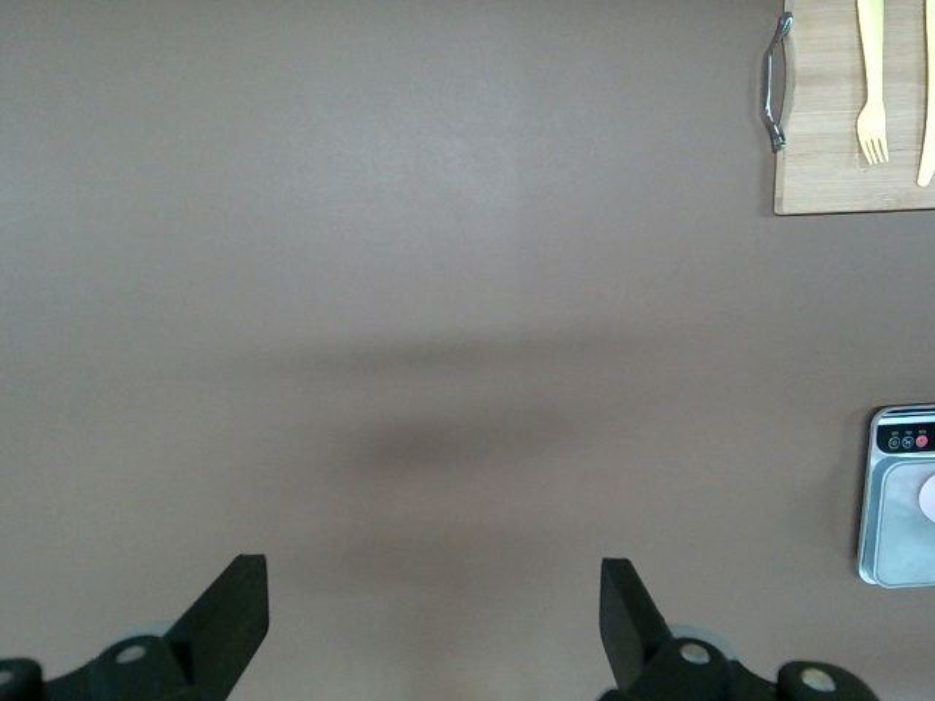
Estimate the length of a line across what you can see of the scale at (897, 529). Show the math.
Real size ≈ 19.9 cm
Edges: (896, 406), (896, 587)
Size in the image = 587 − 406 = 181 px
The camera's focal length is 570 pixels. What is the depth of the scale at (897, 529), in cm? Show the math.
Depth = focal length × real size / size in the image = 570 × 19.9 / 181 = 62.7 cm
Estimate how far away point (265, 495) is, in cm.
58.9
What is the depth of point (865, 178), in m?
0.543
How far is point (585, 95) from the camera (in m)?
0.523
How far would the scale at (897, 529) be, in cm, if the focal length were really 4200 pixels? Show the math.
Depth = focal length × real size / size in the image = 4200 × 19.9 / 181 = 461.8 cm
